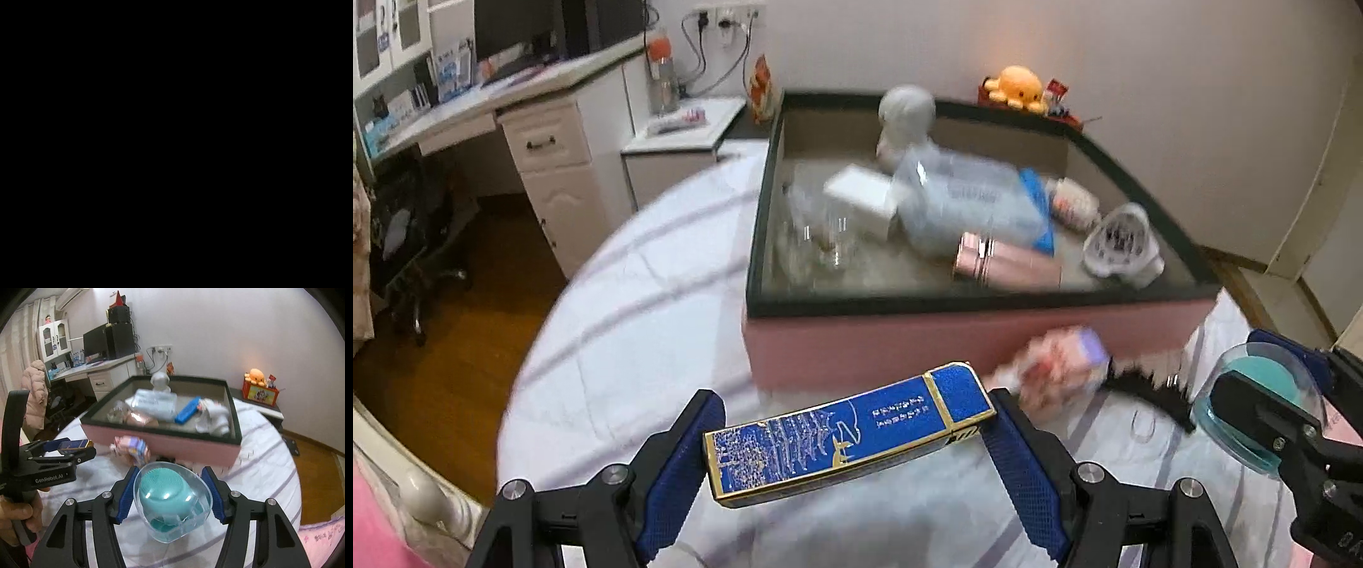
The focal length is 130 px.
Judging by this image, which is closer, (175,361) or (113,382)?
(113,382)

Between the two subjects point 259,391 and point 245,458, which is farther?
point 259,391

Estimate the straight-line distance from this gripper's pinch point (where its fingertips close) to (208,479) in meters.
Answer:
0.043

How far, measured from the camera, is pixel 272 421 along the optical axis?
875 millimetres

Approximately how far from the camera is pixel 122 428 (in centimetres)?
19.0

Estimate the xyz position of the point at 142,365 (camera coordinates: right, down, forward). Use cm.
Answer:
(-28.8, -75.6, 125.7)

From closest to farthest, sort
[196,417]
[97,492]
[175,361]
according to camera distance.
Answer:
1. [97,492]
2. [196,417]
3. [175,361]

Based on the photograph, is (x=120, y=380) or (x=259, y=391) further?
(x=120, y=380)

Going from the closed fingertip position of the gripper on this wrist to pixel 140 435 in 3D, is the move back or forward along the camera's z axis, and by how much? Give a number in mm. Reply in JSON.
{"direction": "forward", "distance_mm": 57}

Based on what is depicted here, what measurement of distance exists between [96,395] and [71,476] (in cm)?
132.9

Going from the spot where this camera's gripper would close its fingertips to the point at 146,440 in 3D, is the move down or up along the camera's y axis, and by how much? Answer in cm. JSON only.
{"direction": "up", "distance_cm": 2.9}

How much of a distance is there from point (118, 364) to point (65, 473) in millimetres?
1194

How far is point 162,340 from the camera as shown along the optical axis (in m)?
1.100

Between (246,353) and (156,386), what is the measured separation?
1.131 m

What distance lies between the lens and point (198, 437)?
16.7 cm

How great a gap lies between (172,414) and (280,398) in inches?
56.42

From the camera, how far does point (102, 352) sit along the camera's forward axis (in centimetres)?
121.0

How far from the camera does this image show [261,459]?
188 millimetres

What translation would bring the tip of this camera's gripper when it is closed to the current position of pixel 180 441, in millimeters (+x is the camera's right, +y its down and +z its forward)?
(13, -29, 46)

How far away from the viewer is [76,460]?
0.130m

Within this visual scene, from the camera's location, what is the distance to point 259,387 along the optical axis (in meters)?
0.876

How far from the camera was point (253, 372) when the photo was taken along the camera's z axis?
2.791ft

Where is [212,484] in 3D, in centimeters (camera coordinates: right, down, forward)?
(3.0, 3.5, 8.7)

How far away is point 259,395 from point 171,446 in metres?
1.125

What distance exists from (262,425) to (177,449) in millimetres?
218

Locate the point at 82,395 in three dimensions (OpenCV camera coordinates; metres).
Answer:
(-1.664, -0.775, 2.053)

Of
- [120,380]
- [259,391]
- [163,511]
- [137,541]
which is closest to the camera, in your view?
[163,511]
